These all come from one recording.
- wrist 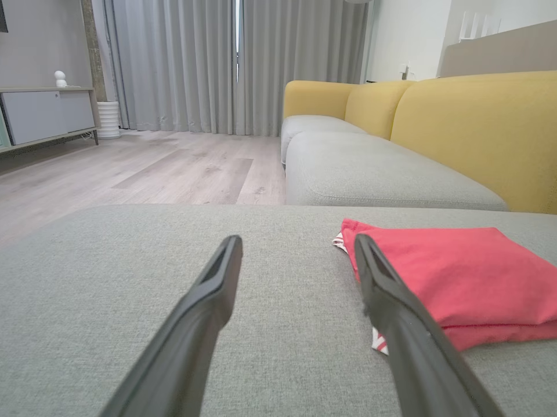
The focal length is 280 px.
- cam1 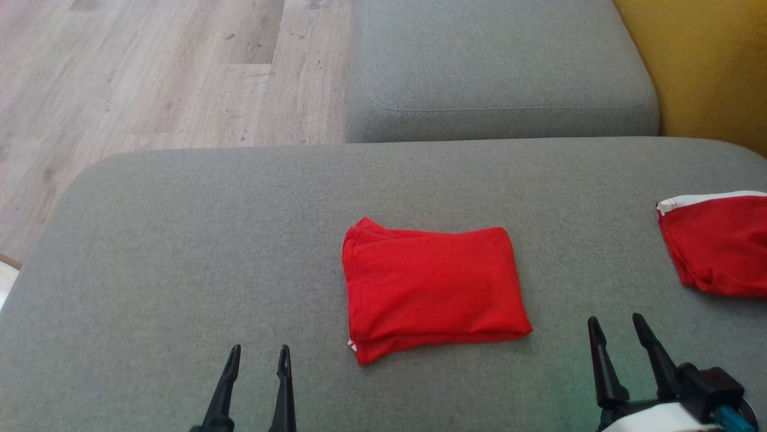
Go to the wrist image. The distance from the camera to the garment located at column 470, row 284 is 8.8 in.
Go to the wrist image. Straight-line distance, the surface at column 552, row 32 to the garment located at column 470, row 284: 51.6 in.
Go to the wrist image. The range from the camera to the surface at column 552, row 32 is 37.0 in.
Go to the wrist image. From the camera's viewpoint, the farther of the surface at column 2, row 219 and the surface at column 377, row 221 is the surface at column 2, row 219.
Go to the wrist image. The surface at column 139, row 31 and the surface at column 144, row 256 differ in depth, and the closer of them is the surface at column 144, row 256.
